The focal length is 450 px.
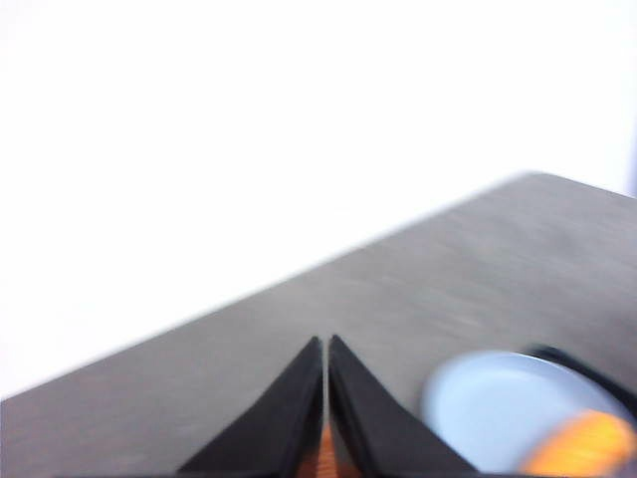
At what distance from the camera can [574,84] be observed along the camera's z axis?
1.059m

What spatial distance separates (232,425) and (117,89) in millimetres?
578

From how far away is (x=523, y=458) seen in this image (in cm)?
47.9

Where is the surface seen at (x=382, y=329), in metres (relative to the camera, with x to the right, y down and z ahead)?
(0.086, 0.135, 0.683)

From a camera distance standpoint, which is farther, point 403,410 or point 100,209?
point 100,209

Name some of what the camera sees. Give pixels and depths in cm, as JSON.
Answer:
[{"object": "plate", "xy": [489, 409], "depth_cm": 53.5}]

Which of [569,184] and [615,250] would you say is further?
[569,184]

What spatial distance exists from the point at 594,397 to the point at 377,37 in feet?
1.986

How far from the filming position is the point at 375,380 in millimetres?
95

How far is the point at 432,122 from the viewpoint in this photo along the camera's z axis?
886 mm

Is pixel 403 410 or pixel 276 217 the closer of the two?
pixel 403 410

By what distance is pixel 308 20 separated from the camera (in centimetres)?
66.7

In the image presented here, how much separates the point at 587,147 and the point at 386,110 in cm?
68.7

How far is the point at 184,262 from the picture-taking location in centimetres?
70.0

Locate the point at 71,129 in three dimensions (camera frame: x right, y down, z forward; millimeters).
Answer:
(-306, -132, 547)

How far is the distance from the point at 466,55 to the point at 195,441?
794mm

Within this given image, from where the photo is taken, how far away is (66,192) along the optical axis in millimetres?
569

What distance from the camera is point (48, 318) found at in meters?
0.616
